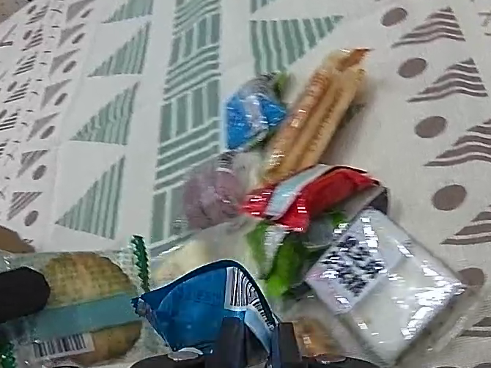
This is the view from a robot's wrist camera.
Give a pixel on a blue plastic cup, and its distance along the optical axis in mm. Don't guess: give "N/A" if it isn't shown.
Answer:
N/A
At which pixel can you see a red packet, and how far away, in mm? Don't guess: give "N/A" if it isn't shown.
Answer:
(310, 186), 253 millimetres
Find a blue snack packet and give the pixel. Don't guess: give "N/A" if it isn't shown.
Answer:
(209, 299)
